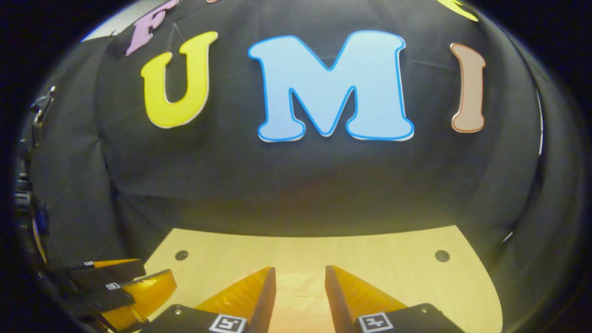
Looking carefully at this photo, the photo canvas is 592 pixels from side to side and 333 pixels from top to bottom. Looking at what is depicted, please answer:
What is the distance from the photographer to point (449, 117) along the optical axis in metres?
0.366

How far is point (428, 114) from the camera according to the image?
1.236 feet

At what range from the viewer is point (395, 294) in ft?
1.083

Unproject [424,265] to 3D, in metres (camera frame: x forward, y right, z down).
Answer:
(0.397, 0.383, 0.315)

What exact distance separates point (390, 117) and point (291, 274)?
0.523m

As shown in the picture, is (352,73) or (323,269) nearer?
(352,73)

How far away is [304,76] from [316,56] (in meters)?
0.065

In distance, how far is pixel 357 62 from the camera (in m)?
0.361

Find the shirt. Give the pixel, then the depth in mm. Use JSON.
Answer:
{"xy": [299, 313], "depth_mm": 315}

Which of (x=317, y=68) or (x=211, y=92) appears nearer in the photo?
(x=317, y=68)

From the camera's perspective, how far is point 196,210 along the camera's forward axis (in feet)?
1.974

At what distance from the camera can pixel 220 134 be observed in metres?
0.487

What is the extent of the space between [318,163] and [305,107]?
0.530ft

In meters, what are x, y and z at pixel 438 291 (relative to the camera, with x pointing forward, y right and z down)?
(0.291, 0.384, 0.358)

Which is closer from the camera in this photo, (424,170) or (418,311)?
(418,311)

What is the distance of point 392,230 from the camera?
0.555m

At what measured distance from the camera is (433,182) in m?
0.458

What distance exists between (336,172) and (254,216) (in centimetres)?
30.6
